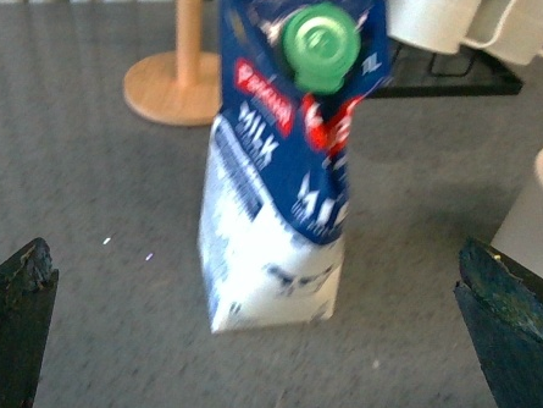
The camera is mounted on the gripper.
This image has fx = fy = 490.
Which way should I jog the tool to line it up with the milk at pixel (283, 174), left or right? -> right
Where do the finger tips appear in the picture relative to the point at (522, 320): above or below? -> above
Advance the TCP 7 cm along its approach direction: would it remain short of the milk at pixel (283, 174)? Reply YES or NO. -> YES
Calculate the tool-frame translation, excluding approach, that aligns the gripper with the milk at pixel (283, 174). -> 2.6 cm to the right; 4.8 cm down
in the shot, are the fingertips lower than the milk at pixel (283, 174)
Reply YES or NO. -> YES
